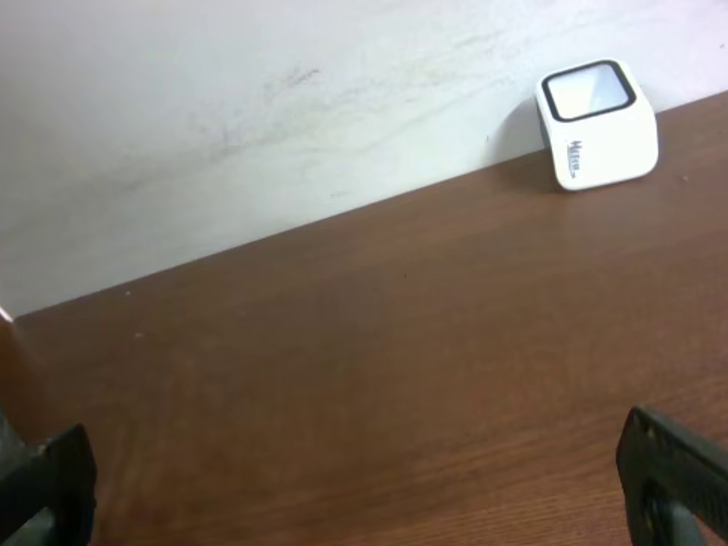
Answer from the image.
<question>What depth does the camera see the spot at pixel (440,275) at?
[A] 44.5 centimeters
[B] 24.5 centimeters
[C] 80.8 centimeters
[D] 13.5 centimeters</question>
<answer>[A] 44.5 centimeters</answer>
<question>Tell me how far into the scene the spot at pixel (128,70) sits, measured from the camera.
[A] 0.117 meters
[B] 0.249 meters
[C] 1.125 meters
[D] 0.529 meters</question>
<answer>[D] 0.529 meters</answer>
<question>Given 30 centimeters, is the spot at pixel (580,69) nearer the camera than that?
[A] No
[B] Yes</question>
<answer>[A] No</answer>
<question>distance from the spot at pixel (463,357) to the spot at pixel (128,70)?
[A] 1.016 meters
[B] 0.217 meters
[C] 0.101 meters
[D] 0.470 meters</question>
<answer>[D] 0.470 meters</answer>
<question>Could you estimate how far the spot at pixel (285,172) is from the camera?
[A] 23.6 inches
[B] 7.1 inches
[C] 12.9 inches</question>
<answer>[A] 23.6 inches</answer>
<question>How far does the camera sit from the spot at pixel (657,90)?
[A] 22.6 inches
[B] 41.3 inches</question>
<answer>[A] 22.6 inches</answer>
